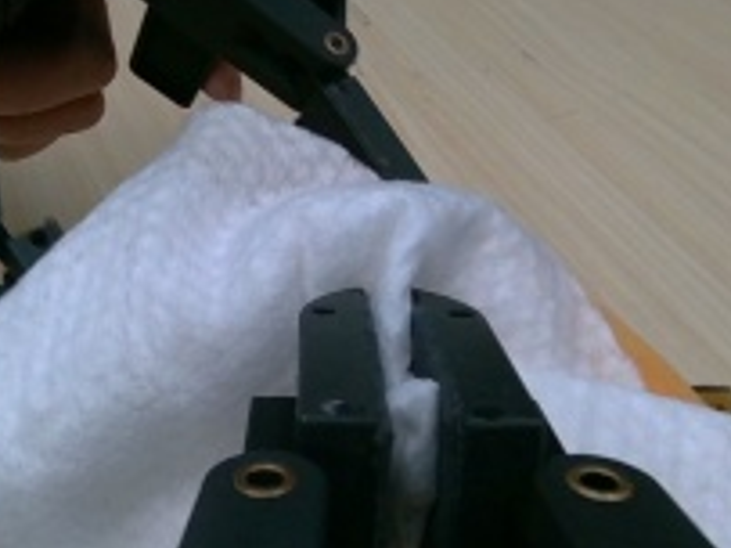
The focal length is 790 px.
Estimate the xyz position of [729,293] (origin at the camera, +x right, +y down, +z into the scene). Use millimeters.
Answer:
(125, 7, 280)

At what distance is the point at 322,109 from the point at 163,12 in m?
0.039

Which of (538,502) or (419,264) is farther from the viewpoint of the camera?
(419,264)

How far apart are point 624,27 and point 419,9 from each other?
4.12 inches

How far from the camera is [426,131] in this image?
12.95 inches

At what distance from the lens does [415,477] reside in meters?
0.083

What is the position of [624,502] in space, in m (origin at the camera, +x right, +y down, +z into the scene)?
(0.021, 0.019, 0.067)

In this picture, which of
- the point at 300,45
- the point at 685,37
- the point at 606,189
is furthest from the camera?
the point at 685,37

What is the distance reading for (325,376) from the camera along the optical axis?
80mm

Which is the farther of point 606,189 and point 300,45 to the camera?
point 606,189

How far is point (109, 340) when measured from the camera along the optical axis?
9.4cm

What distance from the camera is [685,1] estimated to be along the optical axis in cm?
43.6

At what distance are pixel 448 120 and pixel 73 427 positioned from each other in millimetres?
267

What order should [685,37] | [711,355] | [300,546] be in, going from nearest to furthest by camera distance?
[300,546], [711,355], [685,37]

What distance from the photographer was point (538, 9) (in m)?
0.415

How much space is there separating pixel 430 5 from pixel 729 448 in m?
0.348

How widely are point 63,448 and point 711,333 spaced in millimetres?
230

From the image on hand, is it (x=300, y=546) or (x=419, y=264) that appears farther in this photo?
(x=419, y=264)

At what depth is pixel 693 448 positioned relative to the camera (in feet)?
0.315

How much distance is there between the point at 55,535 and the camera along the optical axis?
98 millimetres

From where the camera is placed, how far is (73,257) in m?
0.100

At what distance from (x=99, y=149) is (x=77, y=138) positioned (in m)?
0.012

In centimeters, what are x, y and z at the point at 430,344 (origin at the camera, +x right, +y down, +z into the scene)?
(0.7, 0.8, 9.1)
